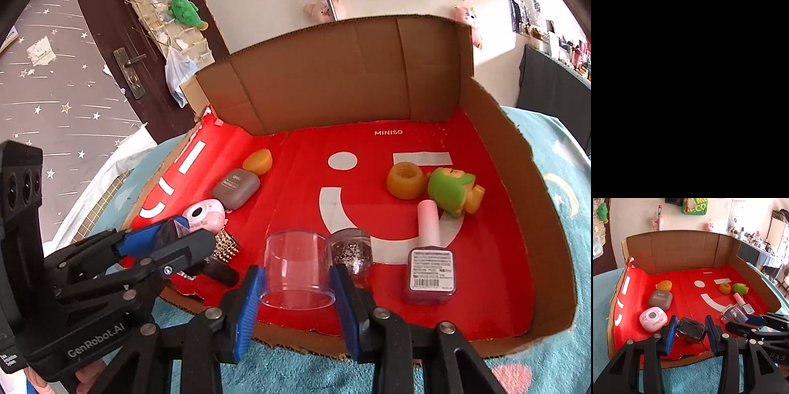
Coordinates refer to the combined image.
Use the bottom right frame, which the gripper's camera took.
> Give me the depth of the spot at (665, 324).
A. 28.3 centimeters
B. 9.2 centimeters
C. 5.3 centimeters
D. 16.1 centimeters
D.
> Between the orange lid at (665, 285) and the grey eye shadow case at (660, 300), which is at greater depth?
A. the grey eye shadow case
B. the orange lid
B.
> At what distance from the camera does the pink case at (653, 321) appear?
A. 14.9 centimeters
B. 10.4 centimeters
A.
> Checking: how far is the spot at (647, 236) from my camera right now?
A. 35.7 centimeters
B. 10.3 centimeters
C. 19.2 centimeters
C.
